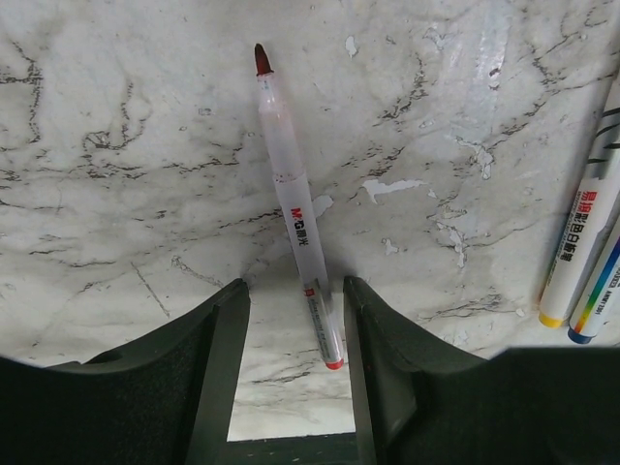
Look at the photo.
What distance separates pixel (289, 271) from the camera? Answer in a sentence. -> I'd estimate 5.7 inches.
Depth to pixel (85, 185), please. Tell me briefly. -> Roughly 4.7 inches from the viewpoint.
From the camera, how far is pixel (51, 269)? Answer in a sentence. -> I'd estimate 5.6 inches.
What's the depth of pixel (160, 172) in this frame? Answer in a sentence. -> I'd say 4.6 inches.
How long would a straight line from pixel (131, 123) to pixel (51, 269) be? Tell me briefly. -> Around 2.9 inches.
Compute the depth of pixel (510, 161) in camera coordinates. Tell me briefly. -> Maybe 4.6 inches.
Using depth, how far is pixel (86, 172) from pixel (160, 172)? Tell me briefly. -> Around 0.9 inches, point to point.
